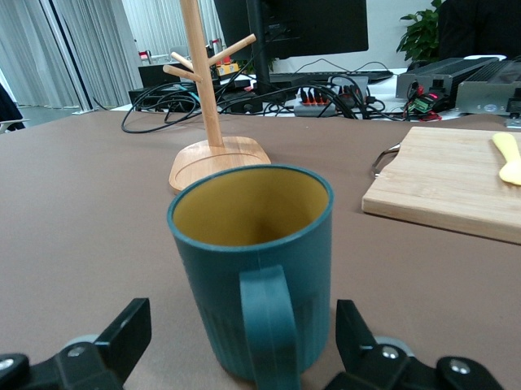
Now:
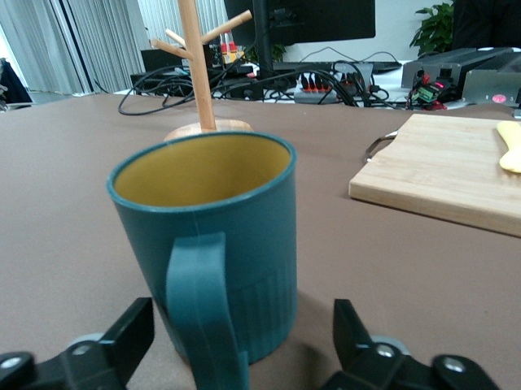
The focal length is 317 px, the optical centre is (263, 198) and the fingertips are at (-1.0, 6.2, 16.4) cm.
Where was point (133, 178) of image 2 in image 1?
[183, 213]
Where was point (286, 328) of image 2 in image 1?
[322, 342]
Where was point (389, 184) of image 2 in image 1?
[399, 198]
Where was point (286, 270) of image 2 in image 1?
[325, 291]
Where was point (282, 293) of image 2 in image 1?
[322, 313]
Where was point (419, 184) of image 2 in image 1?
[428, 197]
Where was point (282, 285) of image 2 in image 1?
[322, 306]
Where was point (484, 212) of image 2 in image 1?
[491, 223]
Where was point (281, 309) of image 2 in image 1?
[320, 326]
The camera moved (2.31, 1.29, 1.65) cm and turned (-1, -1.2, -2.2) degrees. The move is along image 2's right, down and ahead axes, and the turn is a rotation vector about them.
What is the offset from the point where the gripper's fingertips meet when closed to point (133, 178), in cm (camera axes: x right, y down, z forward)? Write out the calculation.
In image 1: (183, 213)
Lens distortion: small
Without the rotation = (183, 213) rotated by (1, 1.2, 2.2) degrees = (190, 204)
Disparity in x = 190 − 133 = 57 px
Pixels from centre = 190 − 263 = -73 px
Depth = (focal length × move right − pixels from centre × move ahead) ÷ disparity = (317 × 2.31 − (-73) × 1.65) ÷ 57 = (732.27 − (-120.45)) ÷ 57 = 852.72 ÷ 57 = 15.0 cm
Right of the camera = (x − centre x) × depth ÷ focal length = (133 − 263) × 15.0 ÷ 317 = -6.2 cm
Down from the camera = (y − centre y) × depth ÷ focal length = (178 − 198) × 15.0 ÷ 317 = -0.9 cm
From the fingertips = (right, down, depth) − fingertips = (-6.2, -0.9, 15.0) − (-1.0, 6.2, 16.4) = (-5.2, -7.1, -1.4) cm
Between the fingers? no
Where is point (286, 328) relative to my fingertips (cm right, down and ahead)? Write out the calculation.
In image 1: (322, 342)
Lens distortion: small
Without the rotation = (322, 342) rotated by (1, 1.2, 2.2) degrees = (323, 338)
Disparity in x = 323 − 286 = 37 px
Pixels from centre = 323 − 263 = 60 px
Depth = (focal length × move right − pixels from centre × move ahead) ÷ disparity = (317 × 2.31 − 60 × 1.65) ÷ 37 = (732.27 − 99) ÷ 37 = 633.27 ÷ 37 = 17.1 cm
Right of the camera = (x − centre x) × depth ÷ focal length = (286 − 263) × 17.1 ÷ 317 = 1.2 cm
Down from the camera = (y − centre y) × depth ÷ focal length = (328 − 198) × 17.1 ÷ 317 = 7.0 cm
From the fingertips = (right, down, depth) − fingertips = (1.2, 7.0, 17.1) − (-1.0, 6.2, 16.4) = (2.2, 0.8, 0.7) cm
Between the fingers? maybe
